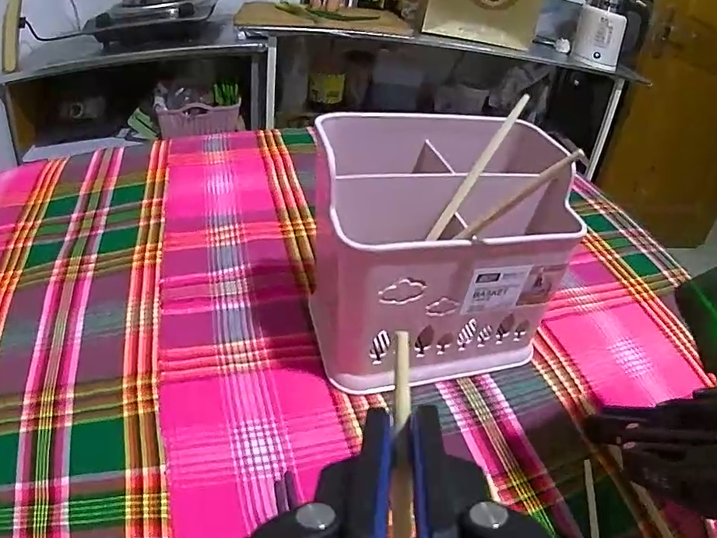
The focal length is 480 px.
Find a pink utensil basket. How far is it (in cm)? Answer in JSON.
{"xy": [472, 301], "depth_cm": 27.0}
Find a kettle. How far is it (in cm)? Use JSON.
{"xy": [636, 10], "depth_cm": 108.0}
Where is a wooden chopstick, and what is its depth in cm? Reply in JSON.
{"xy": [450, 210], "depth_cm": 26.8}
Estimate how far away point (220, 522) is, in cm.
21.4
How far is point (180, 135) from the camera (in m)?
1.090
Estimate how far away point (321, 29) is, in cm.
97.5
